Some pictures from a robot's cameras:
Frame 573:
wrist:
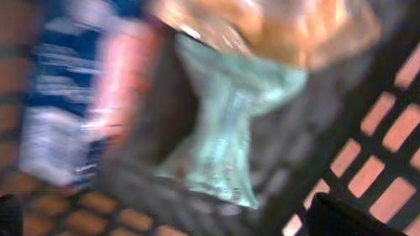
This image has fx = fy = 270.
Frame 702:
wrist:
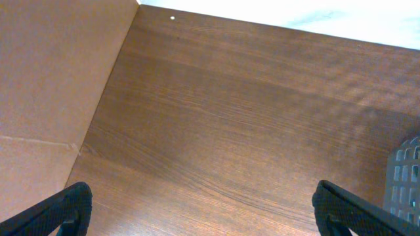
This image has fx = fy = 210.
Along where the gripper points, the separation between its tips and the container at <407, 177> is 19.5 centimetres.
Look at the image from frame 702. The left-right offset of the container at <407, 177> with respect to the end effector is 31.8 centimetres right.
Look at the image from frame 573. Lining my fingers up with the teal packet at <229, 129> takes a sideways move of 3.6 centimetres right.
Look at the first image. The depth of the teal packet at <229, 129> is 18.0 centimetres.
